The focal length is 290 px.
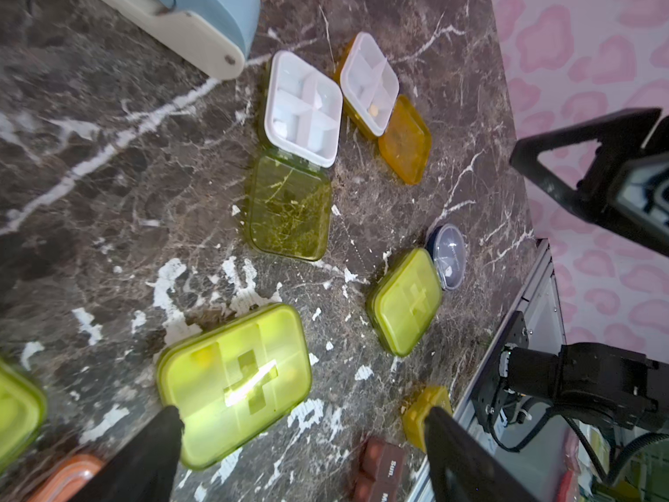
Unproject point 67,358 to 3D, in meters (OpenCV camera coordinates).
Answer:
(-0.136, 0.051, 0.134)

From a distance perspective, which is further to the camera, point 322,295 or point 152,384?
point 322,295

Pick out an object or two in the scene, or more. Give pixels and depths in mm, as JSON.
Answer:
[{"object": "lime pillbox", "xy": [238, 379], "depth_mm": 175}]

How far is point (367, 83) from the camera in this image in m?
0.269

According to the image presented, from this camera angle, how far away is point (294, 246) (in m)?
0.232

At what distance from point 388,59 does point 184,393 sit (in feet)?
1.126

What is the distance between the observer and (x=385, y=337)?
0.944 feet

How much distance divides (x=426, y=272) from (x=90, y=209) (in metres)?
0.290

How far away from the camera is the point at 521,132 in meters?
0.635

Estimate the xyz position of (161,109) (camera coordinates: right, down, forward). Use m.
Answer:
(-0.105, -0.080, 0.168)

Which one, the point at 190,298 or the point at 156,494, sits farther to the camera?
the point at 190,298

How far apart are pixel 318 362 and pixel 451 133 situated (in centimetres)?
33.2

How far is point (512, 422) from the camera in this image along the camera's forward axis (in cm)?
52.1

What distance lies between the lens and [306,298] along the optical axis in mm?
239

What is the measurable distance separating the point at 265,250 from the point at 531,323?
22.93 inches

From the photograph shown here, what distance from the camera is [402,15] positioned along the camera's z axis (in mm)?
343

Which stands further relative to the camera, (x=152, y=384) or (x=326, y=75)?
(x=326, y=75)

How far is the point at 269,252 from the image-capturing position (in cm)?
21.4
